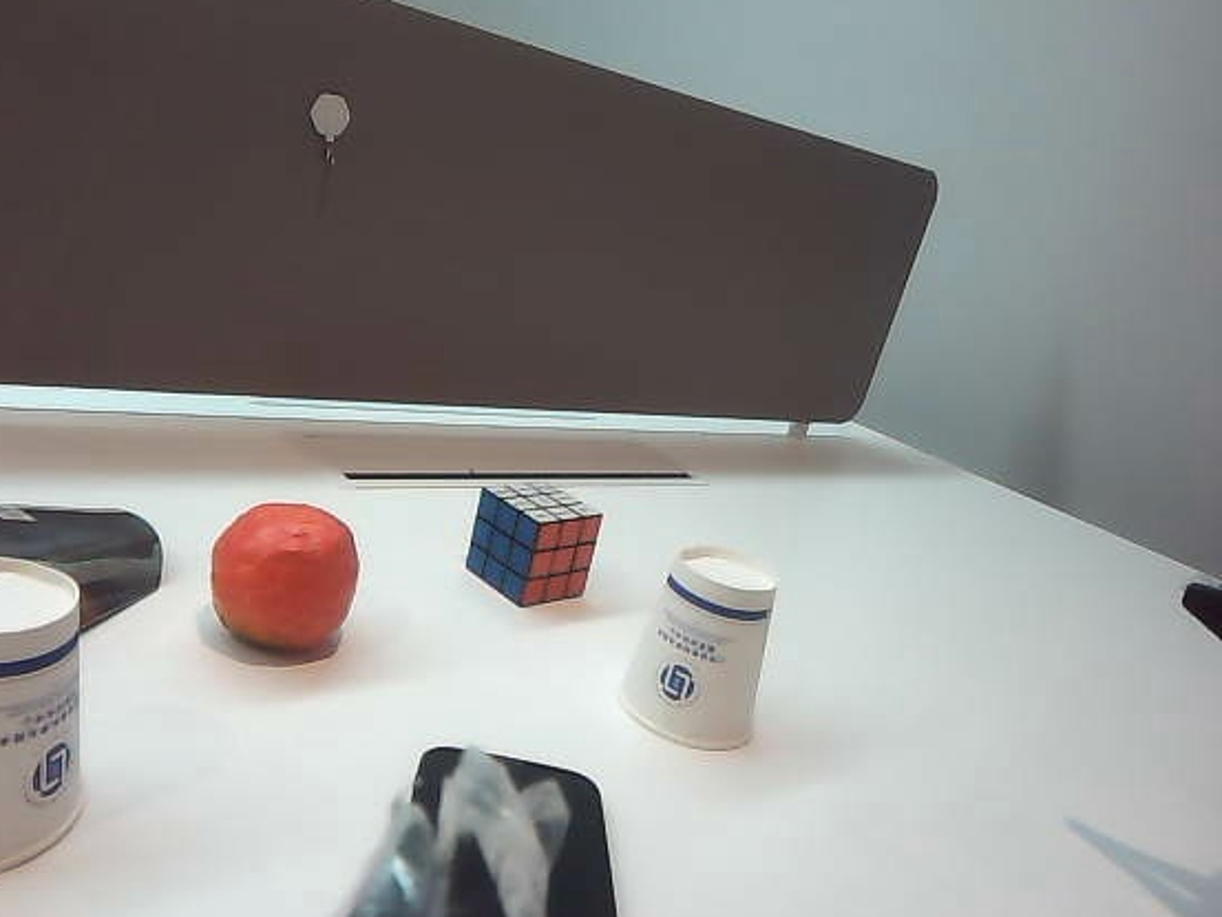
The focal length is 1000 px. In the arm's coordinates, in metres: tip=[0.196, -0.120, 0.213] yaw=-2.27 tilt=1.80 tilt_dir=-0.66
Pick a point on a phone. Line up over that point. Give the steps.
Phone: at (582, 865)
Where the gripper would land: below the image
Offset right in the image ≈ 0.062 m
Offset up in the image ≈ 0.252 m
Image right, in the arm's axes = (cos(yaw), sin(yaw)) = (cos(-2.27), sin(-2.27)) = (-0.644, -0.765)
Image up, in the arm's axes = (-sin(yaw), cos(yaw)) = (0.765, -0.644)
Move = offset right × image right + offset up × image up = 0.062 × (-0.644, -0.765) + 0.252 × (0.765, -0.644) = (0.153, -0.210) m
Goal = tip + move = (0.196, -0.120) + (0.153, -0.210) = (0.349, -0.330) m
Distance to move = √(0.153² + (-0.210)²) = 0.260 m
Lined up before the move (within 0.02 m)? 0.260 ≥ 0.02, so no
